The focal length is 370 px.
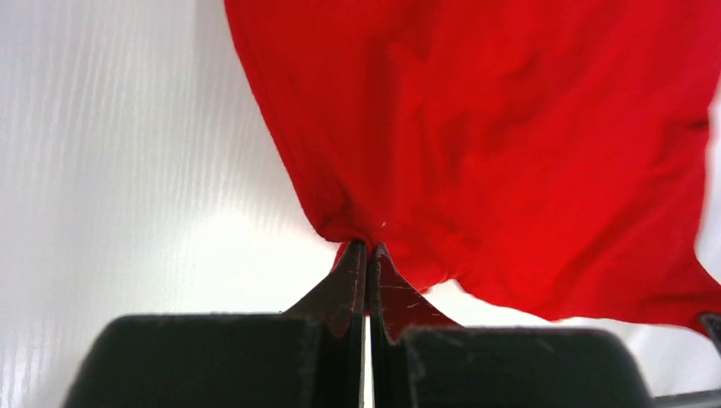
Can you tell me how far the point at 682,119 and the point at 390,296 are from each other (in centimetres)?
34.2

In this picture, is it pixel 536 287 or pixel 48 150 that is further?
pixel 536 287

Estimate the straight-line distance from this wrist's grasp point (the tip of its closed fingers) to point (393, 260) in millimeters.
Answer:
117

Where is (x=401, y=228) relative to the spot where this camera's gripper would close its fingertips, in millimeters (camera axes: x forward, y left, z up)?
(104, -24, 3)

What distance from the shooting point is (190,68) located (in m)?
0.19

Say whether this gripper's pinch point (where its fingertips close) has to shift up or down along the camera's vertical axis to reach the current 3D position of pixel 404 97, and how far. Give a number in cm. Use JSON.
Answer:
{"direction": "up", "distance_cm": 8.3}

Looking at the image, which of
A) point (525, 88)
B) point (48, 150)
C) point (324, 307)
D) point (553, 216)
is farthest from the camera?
point (553, 216)

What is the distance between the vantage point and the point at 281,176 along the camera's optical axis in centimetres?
22.4

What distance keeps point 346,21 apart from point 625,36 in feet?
0.66

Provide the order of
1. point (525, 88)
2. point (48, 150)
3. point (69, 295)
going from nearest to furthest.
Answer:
point (48, 150) < point (69, 295) < point (525, 88)

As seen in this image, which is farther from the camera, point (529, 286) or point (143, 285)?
point (529, 286)

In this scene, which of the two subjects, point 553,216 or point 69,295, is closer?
point 69,295

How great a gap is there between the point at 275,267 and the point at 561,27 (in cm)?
24.4

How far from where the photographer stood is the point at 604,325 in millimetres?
392

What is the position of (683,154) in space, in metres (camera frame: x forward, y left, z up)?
(0.312, -0.272, 0.043)

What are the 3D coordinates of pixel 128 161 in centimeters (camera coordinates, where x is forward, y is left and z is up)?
(19.2, 12.5, 2.3)

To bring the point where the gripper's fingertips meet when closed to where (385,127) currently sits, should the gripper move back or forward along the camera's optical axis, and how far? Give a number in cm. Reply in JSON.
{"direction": "forward", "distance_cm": 7.3}

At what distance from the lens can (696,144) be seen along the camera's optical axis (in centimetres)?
31.0

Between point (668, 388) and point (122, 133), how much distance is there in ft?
2.28

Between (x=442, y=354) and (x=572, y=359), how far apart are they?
0.01 metres

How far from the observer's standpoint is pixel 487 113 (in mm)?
246

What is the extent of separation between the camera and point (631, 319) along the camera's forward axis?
0.37 metres

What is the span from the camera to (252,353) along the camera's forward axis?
3.1 cm

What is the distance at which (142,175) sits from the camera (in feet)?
0.64

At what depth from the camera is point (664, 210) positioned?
1.080ft

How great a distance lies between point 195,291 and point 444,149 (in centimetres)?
18.5

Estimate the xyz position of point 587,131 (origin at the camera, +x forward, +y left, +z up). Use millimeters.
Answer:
(276, -167, 55)
